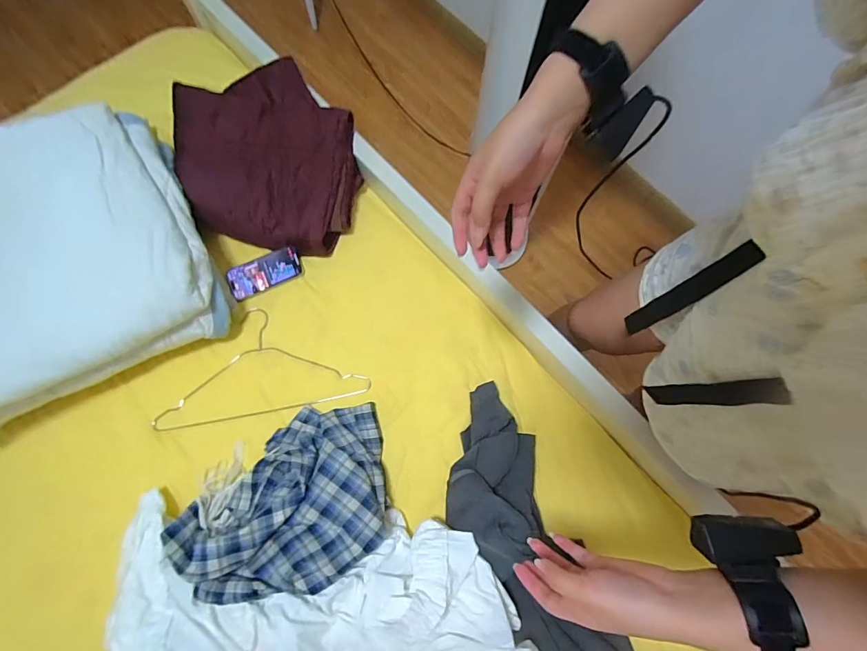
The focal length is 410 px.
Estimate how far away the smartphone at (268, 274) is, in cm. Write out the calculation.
Edge pixels: (229, 287), (300, 258)
True size parallel to the image plane: about 15.0 cm
Size in the image = sqrt((300 - 229)^2 + (287 - 258)^2) = 77 px
Depth = focal length * true size / size in the image = 410 * 15.0 / 77 = 79.9 cm
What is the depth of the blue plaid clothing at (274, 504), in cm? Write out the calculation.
Edge pixels: (194, 598), (383, 440)
True size parallel to the image plane: about 39.3 cm
Size in the image = sqrt((383 - 194)^2 + (598 - 440)^2) = 246 px
Depth = focal length * true size / size in the image = 410 * 39.3 / 246 = 65.5 cm
